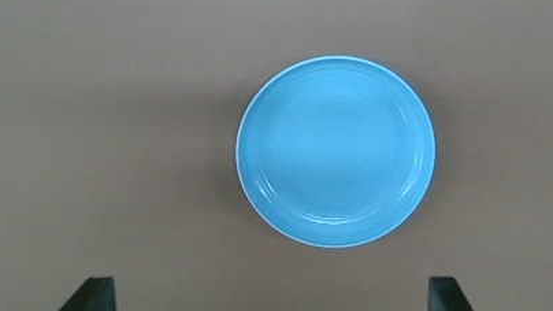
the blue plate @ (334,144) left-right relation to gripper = Right
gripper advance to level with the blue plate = 37.4 centimetres
